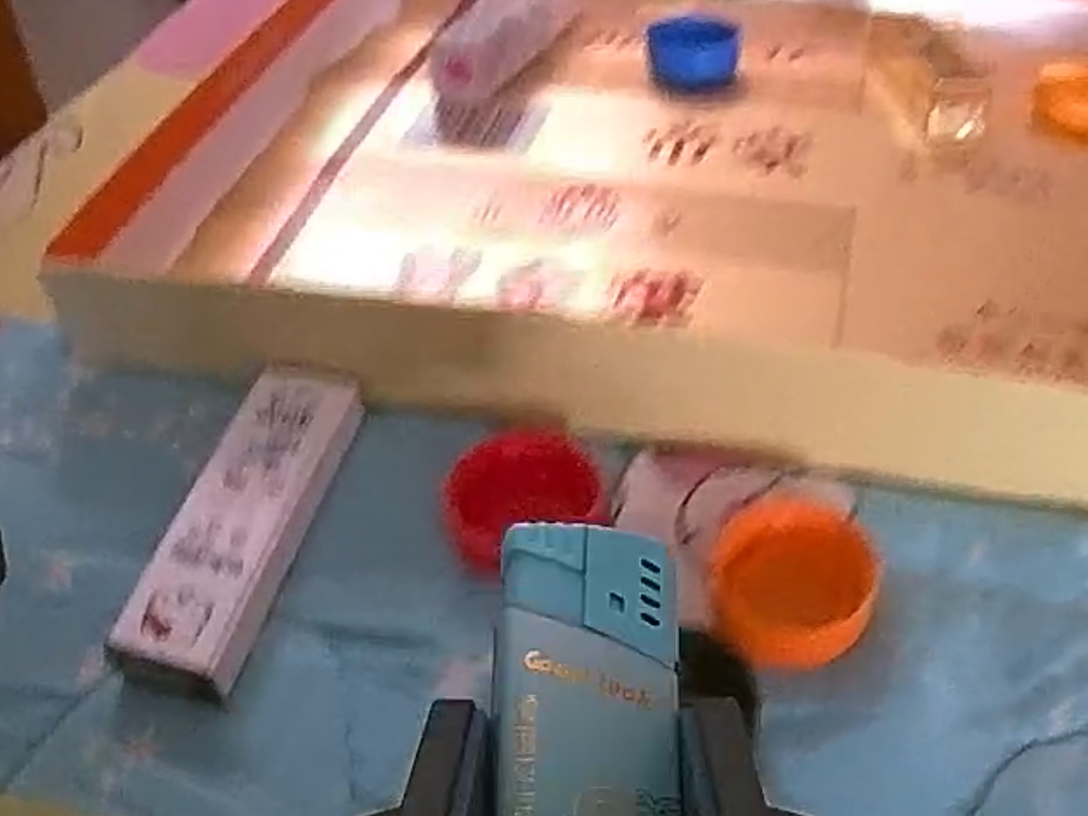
Question: Was the camera aimed too far right to have the orange cap seen at (789,570) centred?
Answer: No

Question: Which way should the orange cap seen at (789,570) slide to reach the nearer side edge of the photo, left or right?
Answer: Right

